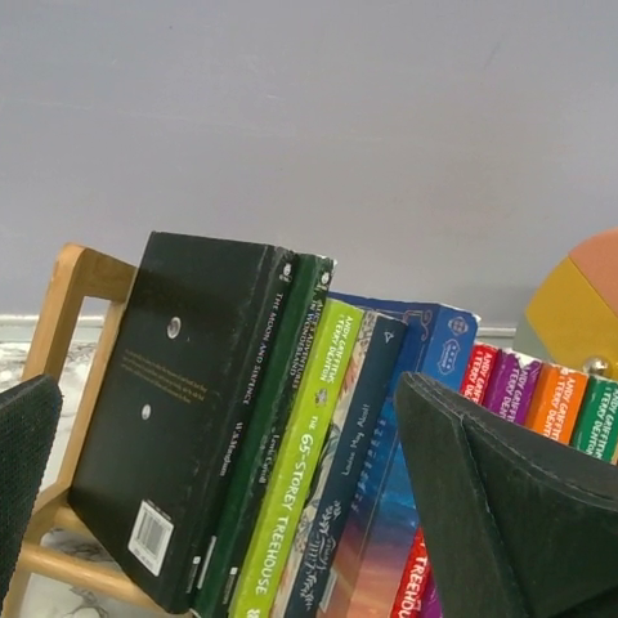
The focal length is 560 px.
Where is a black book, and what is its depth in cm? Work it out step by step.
Position in the image: (209, 292)
Edge pixels: (124, 571), (225, 240)
Span in the image = √((225 − 124)² + (571 − 240)²) = 346 px
Physical span ≈ 21.5 cm
Depth = focal length × physical span ÷ span in the image = 560 × 21.5 ÷ 346 = 34.8 cm
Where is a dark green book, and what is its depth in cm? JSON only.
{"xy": [310, 283], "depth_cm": 31.2}
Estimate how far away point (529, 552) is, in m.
0.080
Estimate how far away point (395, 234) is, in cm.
58.3
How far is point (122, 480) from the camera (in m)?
0.364
